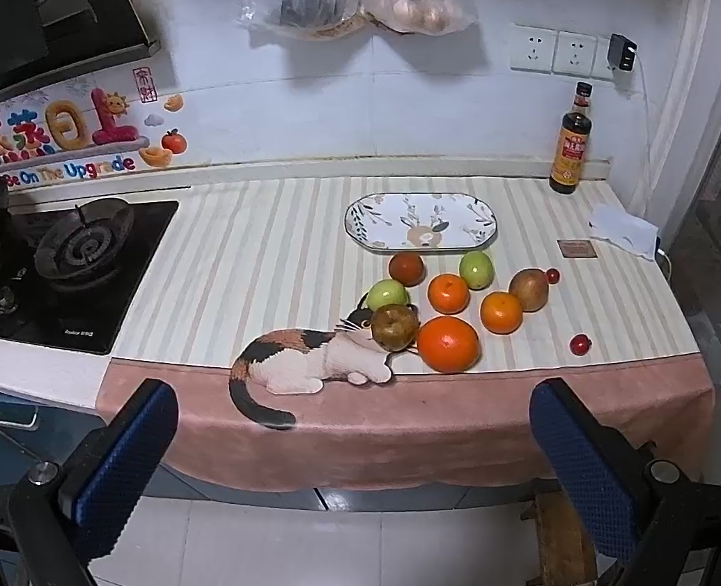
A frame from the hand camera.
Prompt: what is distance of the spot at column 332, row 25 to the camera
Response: 583 mm from the camera.

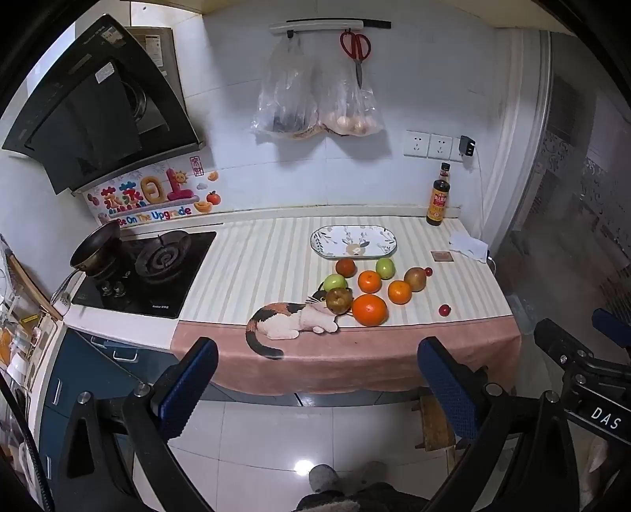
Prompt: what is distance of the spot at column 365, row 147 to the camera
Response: 706 mm from the camera.

